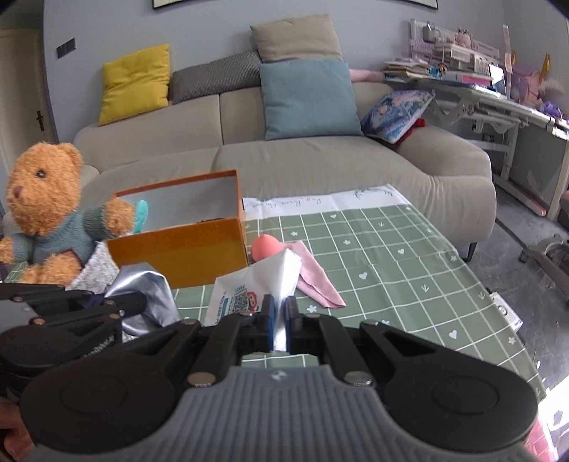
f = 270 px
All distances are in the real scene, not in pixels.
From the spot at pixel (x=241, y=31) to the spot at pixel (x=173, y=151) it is 76.0 cm.
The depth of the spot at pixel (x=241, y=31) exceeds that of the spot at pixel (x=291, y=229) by 55.9 cm.
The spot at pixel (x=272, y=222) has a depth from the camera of 56.1 cm.
